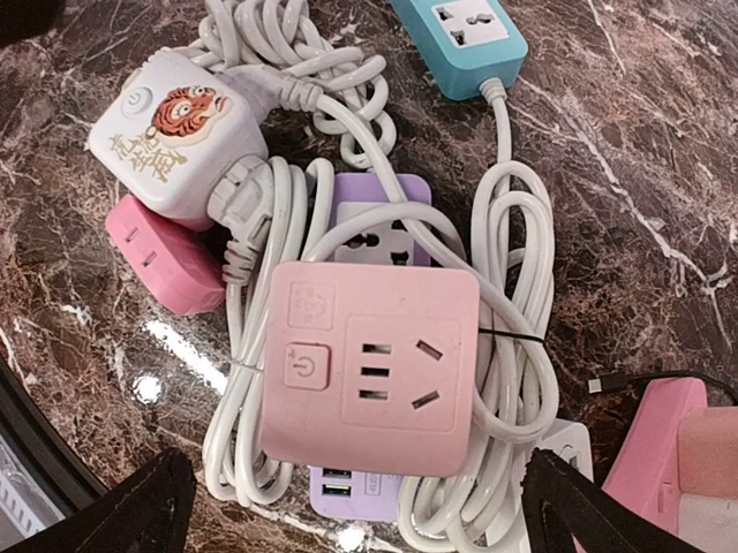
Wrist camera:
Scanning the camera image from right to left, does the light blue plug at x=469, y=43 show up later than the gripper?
No
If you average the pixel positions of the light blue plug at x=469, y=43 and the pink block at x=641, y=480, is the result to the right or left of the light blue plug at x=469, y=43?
Right
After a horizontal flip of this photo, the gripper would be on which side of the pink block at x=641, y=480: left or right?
Right
